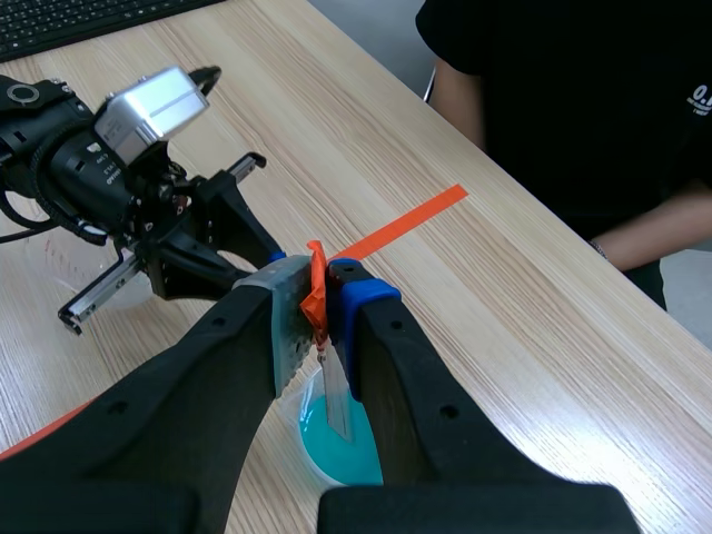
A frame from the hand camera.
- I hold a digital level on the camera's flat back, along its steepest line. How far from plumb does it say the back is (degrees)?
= 61
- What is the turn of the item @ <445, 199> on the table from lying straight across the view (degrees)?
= 35
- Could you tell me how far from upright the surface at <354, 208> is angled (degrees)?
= 90
